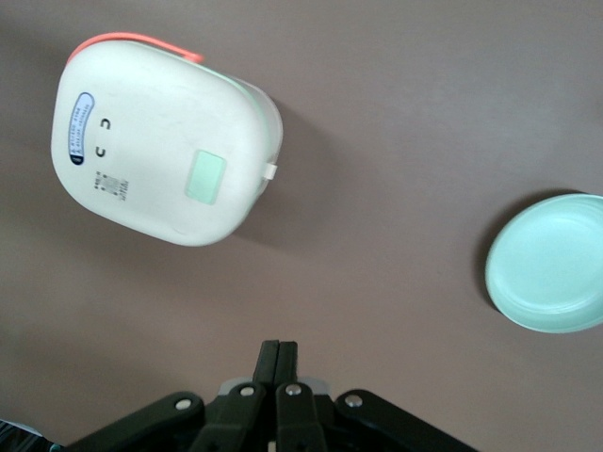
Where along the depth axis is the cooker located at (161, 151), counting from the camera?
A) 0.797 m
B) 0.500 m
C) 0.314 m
C) 0.314 m

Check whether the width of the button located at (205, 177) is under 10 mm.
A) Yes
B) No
B) No

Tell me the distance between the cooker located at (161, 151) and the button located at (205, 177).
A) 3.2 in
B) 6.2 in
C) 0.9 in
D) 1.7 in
D) 1.7 in

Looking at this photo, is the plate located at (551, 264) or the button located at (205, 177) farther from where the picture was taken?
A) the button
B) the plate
B) the plate

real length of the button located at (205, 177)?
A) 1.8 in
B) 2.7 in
A) 1.8 in

